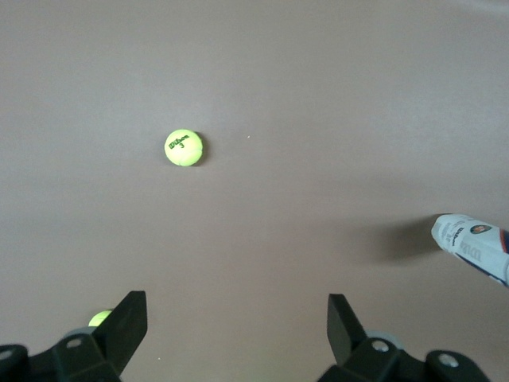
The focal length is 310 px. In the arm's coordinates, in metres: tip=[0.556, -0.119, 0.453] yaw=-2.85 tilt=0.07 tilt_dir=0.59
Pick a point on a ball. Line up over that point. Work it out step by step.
Ball: pixel (183, 146)
Spot straight below the gripper: (268, 200)
Error right in the image ≈ -0.149 m
Error up in the image ≈ 0.107 m
Image right, in the arm's axes = (cos(yaw), sin(yaw)) = (cos(-2.85), sin(-2.85)) = (-0.958, -0.287)
Image up, in the arm's axes = (-sin(yaw), cos(yaw)) = (0.287, -0.958)
Move = error right · image right + error up · image up = -0.149 · (-0.958, -0.287) + 0.107 · (0.287, -0.958) = (0.173, -0.060) m
Goal = tip + move = (0.556, -0.119) + (0.173, -0.060) = (0.729, -0.179) m
Distance to move = √(0.173² + (-0.060)²) = 0.183 m
Lined up before the move (within 0.02 m)? 0.183 ≥ 0.02, so no
